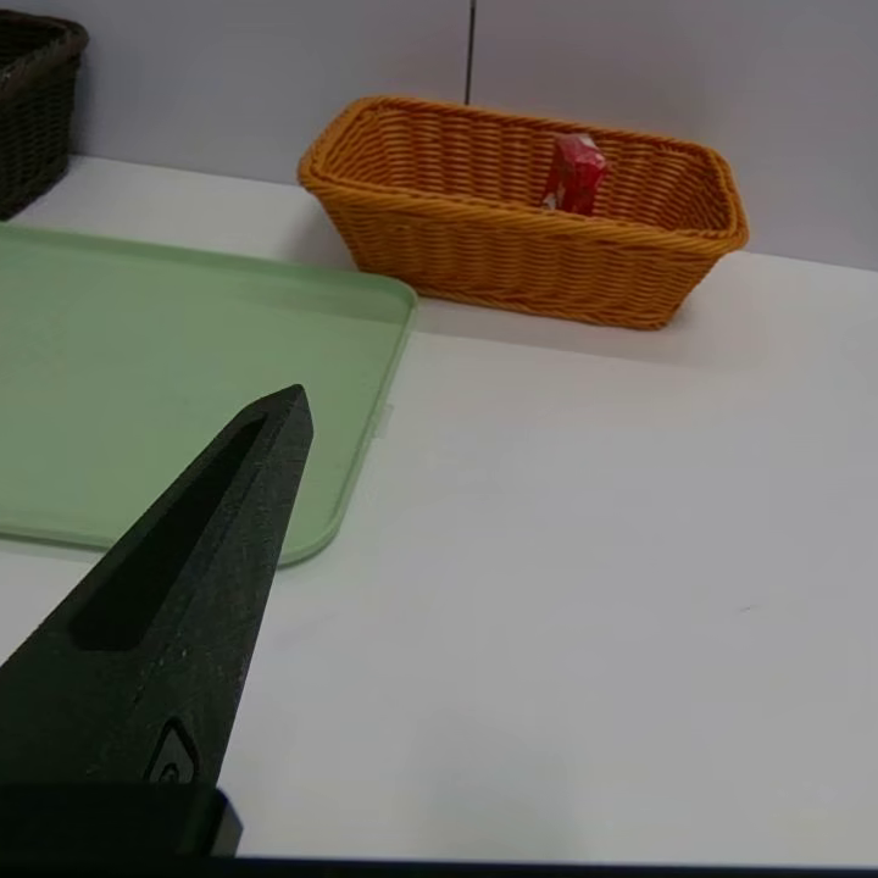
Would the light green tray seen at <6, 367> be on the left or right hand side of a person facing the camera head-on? Right.
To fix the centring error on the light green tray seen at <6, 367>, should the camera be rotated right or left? Left.
